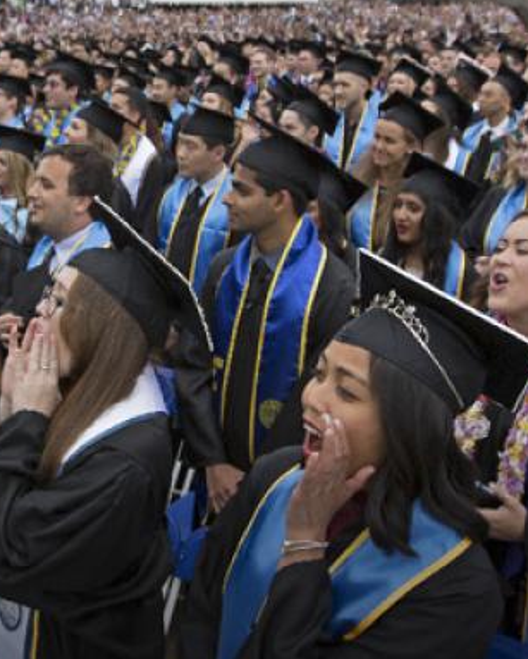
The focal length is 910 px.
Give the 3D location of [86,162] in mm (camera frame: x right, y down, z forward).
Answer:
(-795, -756, 4151)

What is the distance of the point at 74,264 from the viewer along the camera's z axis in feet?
7.79

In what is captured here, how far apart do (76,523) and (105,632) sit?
359mm

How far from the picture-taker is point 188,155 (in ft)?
18.5

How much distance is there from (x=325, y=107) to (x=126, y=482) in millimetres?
5393

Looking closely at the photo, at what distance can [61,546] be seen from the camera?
207 centimetres

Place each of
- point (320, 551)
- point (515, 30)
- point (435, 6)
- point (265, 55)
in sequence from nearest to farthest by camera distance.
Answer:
point (320, 551)
point (265, 55)
point (515, 30)
point (435, 6)

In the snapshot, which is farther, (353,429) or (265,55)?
(265,55)

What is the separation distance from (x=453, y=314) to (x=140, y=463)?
781mm

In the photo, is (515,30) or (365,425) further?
(515,30)

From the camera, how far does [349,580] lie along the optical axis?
178 cm

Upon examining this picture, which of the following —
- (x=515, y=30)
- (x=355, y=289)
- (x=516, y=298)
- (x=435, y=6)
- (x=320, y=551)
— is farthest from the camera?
(x=435, y=6)

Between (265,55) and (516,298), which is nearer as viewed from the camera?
(516,298)

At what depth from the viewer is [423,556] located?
1.73 metres

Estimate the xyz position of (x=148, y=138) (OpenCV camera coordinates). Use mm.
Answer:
(-925, -1541, 7352)

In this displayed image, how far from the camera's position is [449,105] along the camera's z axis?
7338 mm

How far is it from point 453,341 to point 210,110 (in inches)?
164

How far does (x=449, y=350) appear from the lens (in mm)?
2038

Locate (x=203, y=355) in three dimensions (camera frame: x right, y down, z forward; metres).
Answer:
(-0.22, 0.09, 3.47)

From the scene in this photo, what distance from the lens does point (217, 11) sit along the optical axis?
143ft

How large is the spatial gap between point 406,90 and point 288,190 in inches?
183

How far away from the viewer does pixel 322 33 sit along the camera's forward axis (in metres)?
25.6

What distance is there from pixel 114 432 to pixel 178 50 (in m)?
14.5
